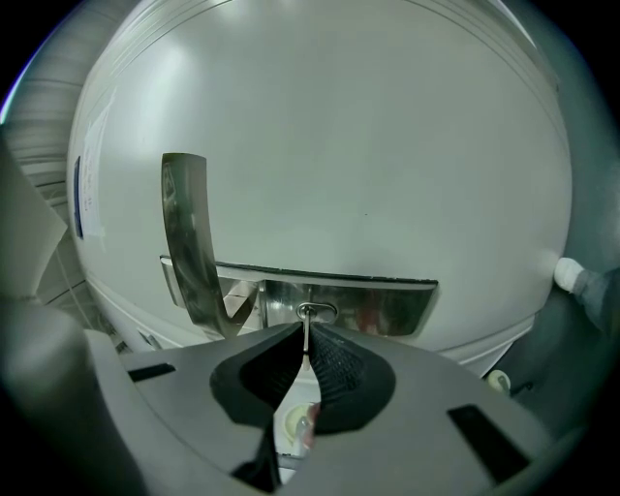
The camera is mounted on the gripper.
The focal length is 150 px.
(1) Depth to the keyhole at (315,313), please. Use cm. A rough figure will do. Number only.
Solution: 13
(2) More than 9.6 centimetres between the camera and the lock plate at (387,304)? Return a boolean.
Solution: true
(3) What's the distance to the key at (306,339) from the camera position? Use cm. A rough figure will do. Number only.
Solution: 10
